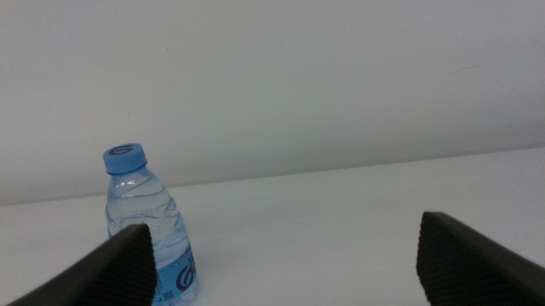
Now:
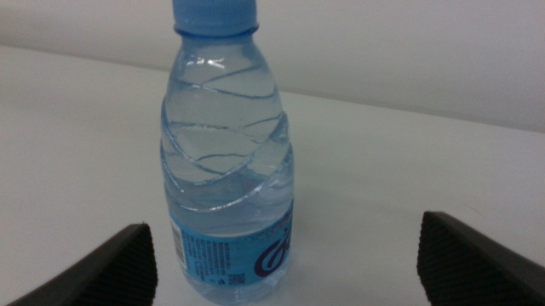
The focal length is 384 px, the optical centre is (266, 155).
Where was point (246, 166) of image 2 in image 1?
[157, 228]
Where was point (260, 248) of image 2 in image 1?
[176, 272]
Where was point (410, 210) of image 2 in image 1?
[267, 235]
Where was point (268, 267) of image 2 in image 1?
[184, 283]
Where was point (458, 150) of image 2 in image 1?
[294, 192]
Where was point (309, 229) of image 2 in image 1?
[209, 264]
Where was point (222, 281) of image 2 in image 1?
[160, 299]
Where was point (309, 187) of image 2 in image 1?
[205, 241]
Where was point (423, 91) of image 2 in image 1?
[271, 160]
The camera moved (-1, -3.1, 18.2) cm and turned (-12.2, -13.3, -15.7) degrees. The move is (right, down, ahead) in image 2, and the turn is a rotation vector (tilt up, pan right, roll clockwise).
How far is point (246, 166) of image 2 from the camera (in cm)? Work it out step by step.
Same point in image 1: (157, 228)
Lens distortion: small
Corrected for the turn = (157, 228) rotated by (12.2, 13.3, 15.7) degrees = (245, 126)
Disparity in y = 126 - 166 = -40 px
Pixels from centre = 126 - 155 = -29 px
Depth = (focal length * move down - pixels from centre * move ahead) / disparity = (384 * (-3.1) - (-29) * 18.2) / (-40) = (-1190.4 - (-527.8)) / (-40) = -662.6 / (-40) = 16.6 cm
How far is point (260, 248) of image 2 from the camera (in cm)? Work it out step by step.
Same point in image 1: (176, 272)
Lens distortion: small
Corrected for the turn = (176, 272) rotated by (12.2, 13.3, 15.7) degrees = (252, 170)
Disparity in y = 170 - 248 = -78 px
Pixels from centre = 170 - 155 = 15 px
Depth = (focal length * move down - pixels from centre * move ahead) / disparity = (384 * (-3.1) - 15 * 18.2) / (-78) = (-1190.4 - 273) / (-78) = -1463.4 / (-78) = 18.8 cm
